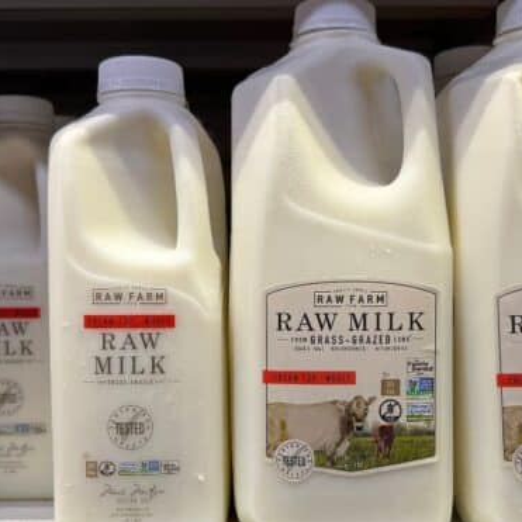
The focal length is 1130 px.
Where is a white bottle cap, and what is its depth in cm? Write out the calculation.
Position in the image: (139, 76)
Edges: (100, 76), (182, 76)
Size in pixels = 182 - 100 = 82 px
Physical size: about 4.0 cm
Distance = focal length * physical size / size in pixels = 1130 * 4.0 / 82 = 55.1 cm
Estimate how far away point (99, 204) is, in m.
0.55
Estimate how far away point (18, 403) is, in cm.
59.8
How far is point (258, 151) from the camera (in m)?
0.54
